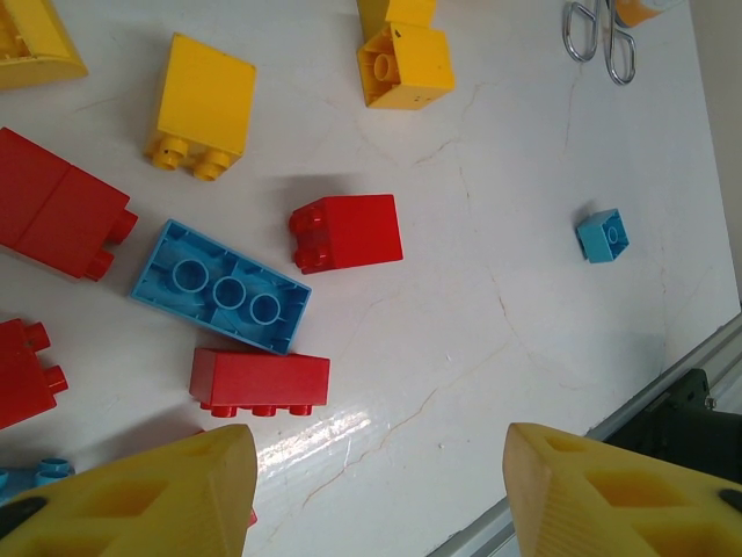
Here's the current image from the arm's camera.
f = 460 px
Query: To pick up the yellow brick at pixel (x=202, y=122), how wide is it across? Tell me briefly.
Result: 31 mm
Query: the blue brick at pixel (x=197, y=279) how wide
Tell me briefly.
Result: 31 mm, roughly.
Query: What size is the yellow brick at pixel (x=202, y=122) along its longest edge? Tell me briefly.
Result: around 46 mm
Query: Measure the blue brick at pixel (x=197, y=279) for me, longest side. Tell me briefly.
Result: 63 mm end to end.
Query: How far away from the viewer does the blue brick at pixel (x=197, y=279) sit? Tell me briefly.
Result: Around 175 mm.
